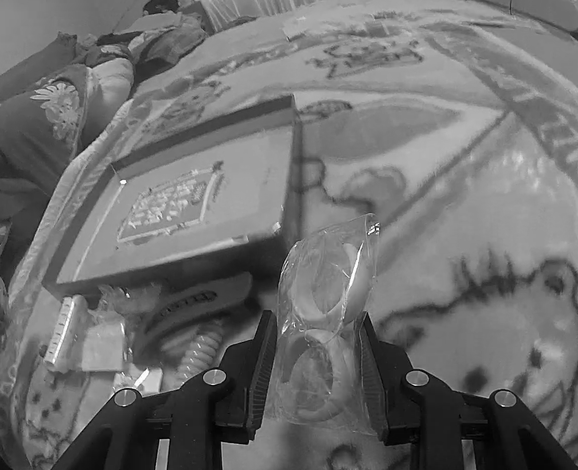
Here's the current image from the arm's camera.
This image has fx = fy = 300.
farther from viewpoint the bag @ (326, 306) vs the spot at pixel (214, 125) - The spot at pixel (214, 125).
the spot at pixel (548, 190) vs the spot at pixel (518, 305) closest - The spot at pixel (518, 305).
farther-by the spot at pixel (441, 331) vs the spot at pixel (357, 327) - 4.4 centimetres.
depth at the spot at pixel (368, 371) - 8.1 centimetres.
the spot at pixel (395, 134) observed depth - 27.9 centimetres.
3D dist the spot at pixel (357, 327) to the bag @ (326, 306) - 1.4 centimetres.
